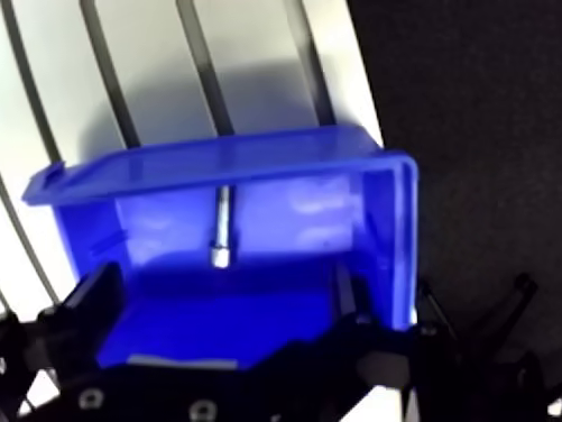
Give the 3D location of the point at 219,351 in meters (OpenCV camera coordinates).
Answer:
(-0.032, 0.071, 0.209)

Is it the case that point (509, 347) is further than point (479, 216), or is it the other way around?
point (509, 347)

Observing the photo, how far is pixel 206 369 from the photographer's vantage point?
0.310 feet

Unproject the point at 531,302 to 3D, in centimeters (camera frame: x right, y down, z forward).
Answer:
(90.0, 32.7, 133.7)

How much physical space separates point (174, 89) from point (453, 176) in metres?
1.120

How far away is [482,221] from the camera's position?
122.8 cm

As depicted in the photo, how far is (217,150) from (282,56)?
5.8cm

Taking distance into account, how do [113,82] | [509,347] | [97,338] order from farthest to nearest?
[509,347] → [113,82] → [97,338]

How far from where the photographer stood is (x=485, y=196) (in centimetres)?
119.8

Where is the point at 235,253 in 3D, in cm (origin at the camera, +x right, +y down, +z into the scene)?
(-2.6, 2.3, 23.8)

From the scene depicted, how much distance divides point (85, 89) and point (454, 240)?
123.6cm

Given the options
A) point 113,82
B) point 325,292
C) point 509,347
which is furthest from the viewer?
point 509,347

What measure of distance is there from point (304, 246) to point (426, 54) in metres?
1.003

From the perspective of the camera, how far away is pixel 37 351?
120 mm

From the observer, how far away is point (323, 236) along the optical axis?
0.232m

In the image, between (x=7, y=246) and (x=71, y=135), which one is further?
(x=7, y=246)

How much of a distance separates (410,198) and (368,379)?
0.208 feet

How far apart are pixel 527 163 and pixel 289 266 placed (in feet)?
3.922

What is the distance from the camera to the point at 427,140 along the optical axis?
1.143m

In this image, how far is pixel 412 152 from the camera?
115.7cm

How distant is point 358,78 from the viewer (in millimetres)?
201

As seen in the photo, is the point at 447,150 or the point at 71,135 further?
the point at 447,150

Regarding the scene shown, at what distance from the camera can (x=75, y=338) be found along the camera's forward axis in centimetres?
11.2
